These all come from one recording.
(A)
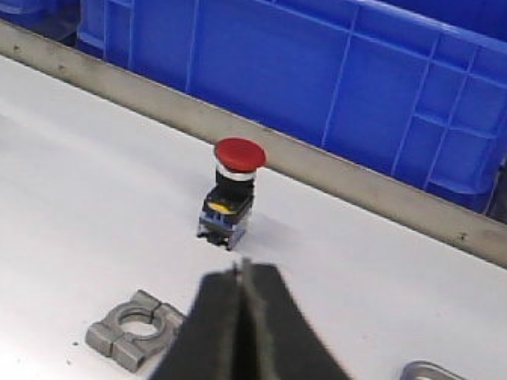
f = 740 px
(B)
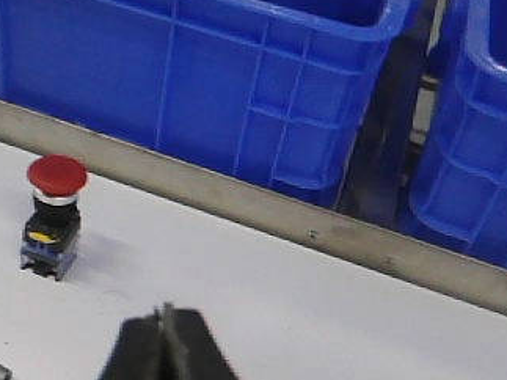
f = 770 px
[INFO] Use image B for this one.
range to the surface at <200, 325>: 4.3 inches.
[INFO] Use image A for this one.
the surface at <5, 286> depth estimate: 18.9 inches.
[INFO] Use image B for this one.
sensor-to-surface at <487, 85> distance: 19.8 inches.
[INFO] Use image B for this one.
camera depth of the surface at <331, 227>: 23.4 inches.
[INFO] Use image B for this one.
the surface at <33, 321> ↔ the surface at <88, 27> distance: 8.5 inches.
